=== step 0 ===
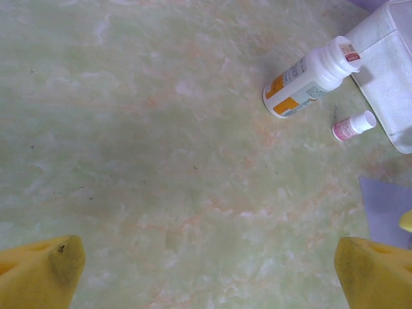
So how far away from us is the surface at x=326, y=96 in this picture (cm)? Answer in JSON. {"estimate_cm": 40.4}
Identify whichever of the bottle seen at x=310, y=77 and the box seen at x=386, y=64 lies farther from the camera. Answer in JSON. {"estimate": "box"}
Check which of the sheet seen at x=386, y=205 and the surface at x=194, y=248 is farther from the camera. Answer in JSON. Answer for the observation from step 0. {"estimate": "sheet seen at x=386, y=205"}
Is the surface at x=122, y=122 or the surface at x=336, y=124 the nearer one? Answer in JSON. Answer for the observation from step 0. {"estimate": "surface at x=122, y=122"}
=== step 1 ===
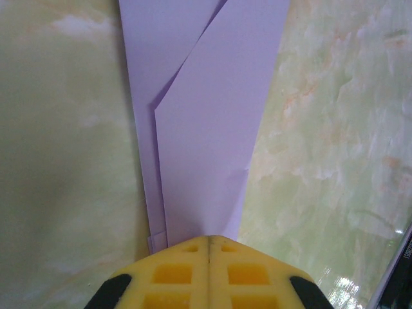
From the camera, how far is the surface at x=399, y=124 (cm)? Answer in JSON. {"estimate_cm": 25.6}
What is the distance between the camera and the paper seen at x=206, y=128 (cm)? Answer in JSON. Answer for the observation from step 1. {"estimate_cm": 8.7}
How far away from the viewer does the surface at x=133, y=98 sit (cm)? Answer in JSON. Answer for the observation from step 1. {"estimate_cm": 7.1}
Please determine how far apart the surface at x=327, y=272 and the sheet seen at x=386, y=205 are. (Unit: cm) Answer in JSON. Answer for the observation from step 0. {"estimate_cm": 17.9}
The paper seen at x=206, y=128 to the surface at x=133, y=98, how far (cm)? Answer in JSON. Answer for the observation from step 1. {"estimate_cm": 2.6}
